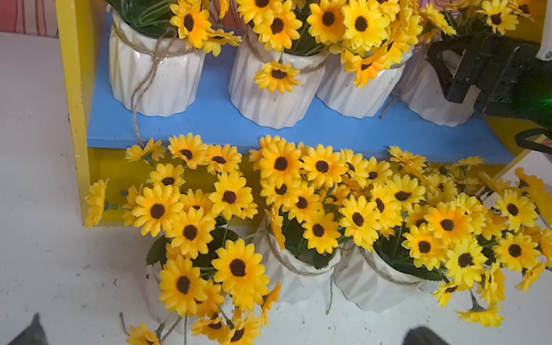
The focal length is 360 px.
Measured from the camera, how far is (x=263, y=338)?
1.277 ft

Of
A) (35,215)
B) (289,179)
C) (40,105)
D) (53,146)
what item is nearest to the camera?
(289,179)

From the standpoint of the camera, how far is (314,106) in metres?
0.42

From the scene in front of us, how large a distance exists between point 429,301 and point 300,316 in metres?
0.17

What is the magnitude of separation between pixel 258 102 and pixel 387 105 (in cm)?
18.7

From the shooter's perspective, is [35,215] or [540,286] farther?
[540,286]

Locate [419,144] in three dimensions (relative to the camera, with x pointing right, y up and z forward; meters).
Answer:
(0.158, 0.031, 0.434)

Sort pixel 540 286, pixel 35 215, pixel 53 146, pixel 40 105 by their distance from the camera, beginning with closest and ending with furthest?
pixel 35 215
pixel 53 146
pixel 40 105
pixel 540 286

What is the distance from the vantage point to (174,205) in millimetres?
259

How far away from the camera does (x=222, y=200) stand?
0.948ft

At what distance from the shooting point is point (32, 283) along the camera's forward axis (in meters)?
0.34

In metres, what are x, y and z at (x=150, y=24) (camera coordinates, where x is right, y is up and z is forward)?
(-0.104, 0.115, 0.276)

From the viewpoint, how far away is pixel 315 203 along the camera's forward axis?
341mm

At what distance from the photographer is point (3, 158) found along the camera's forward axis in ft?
1.32

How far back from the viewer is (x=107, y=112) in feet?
1.03

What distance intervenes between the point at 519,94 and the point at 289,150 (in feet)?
0.75

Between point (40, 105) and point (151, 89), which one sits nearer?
point (151, 89)

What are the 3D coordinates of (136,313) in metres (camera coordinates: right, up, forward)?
(-0.144, -0.133, 0.360)

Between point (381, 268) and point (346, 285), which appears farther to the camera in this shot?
point (346, 285)

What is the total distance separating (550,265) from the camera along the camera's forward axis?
411 millimetres

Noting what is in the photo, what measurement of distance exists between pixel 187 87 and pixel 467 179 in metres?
0.34

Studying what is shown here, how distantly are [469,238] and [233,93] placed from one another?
253 mm

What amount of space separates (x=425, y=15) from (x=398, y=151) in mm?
129
